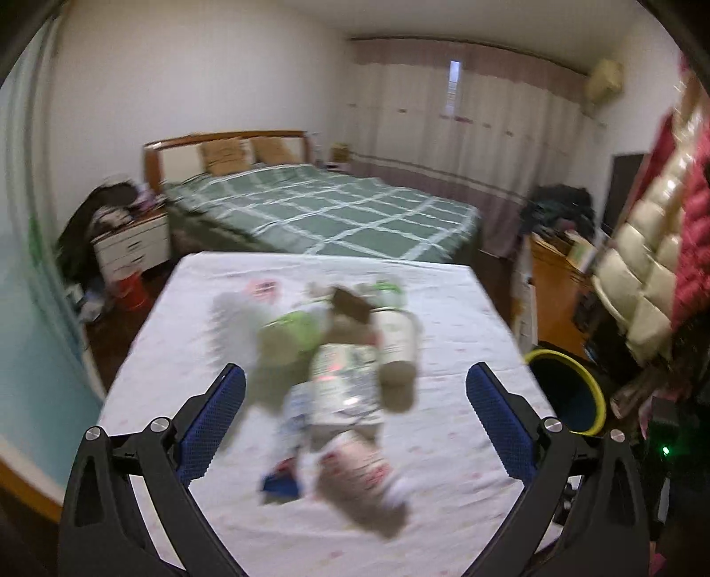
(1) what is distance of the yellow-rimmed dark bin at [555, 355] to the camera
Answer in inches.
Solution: About 18.6 inches
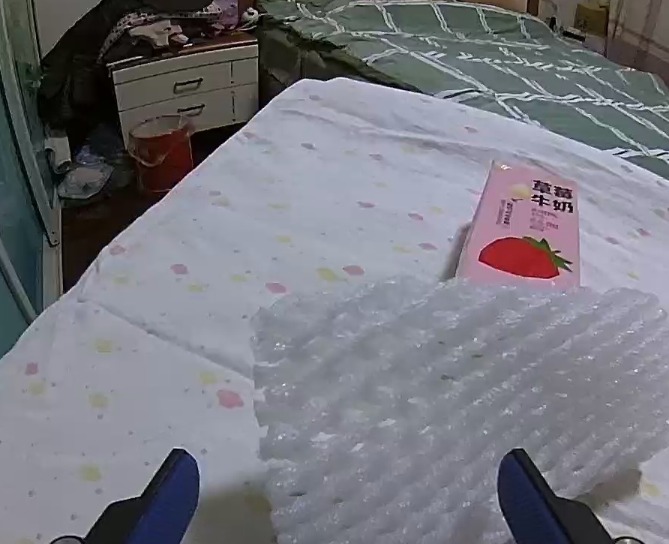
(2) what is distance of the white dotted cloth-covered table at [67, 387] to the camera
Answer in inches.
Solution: About 6.2 inches
